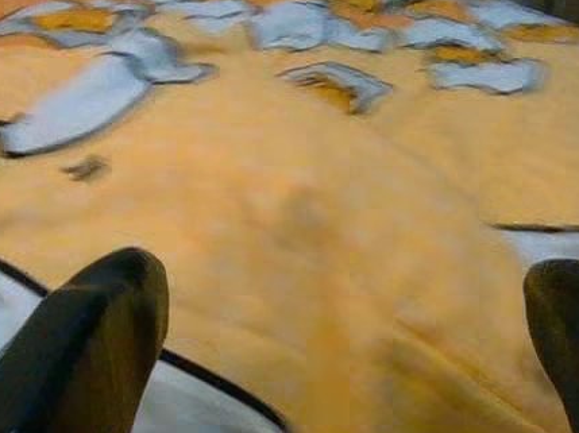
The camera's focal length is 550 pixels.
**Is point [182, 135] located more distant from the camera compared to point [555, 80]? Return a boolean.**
false

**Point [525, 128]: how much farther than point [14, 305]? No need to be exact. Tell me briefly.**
Roughly 182 mm farther from the camera.

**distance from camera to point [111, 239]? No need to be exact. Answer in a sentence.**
It's roughly 295 mm from the lens.

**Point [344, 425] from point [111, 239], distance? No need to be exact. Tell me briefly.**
Roughly 155 mm.

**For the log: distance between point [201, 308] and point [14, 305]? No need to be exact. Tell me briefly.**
90 mm

